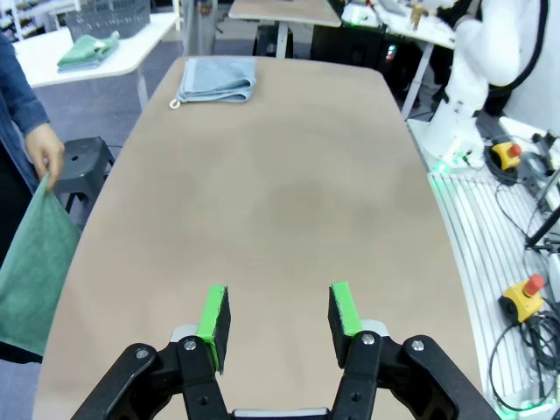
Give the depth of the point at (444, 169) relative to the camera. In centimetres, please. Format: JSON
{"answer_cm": 80}
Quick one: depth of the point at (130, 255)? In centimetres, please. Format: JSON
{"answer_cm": 42}
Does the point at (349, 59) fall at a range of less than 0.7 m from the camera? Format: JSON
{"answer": false}
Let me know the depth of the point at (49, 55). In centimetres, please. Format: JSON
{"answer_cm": 90}
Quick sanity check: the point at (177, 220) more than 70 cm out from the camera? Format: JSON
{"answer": false}
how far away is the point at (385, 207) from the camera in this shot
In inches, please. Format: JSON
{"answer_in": 20}
